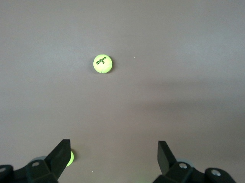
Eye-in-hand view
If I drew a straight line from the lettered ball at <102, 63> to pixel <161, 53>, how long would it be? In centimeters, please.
It's about 23.1 centimeters.
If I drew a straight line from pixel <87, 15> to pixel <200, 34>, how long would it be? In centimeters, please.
It's about 43.0 centimeters.
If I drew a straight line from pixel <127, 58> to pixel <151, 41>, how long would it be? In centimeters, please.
It's about 11.0 centimeters.
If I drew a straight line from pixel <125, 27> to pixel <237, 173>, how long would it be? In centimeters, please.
It's about 79.5 centimeters.
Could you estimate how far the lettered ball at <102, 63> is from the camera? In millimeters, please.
The lettered ball at <102, 63> sits about 518 millimeters away.
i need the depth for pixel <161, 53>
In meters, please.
Approximately 0.573 meters.
